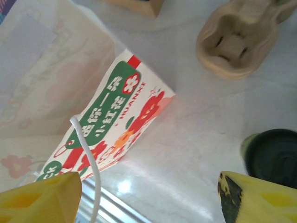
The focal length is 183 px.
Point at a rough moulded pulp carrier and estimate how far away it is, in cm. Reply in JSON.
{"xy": [236, 42], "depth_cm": 31.9}
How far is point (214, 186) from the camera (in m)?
0.36
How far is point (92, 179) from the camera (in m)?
0.43
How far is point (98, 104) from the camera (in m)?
0.16
